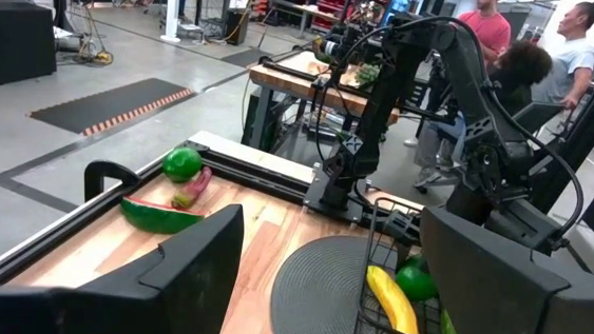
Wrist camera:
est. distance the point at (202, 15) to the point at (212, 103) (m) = 3.002
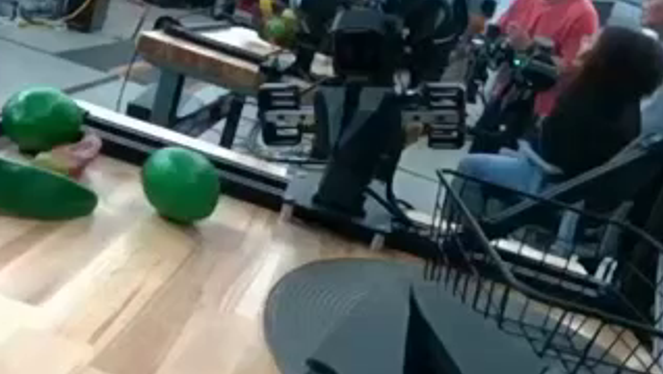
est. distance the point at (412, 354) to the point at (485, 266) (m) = 0.700
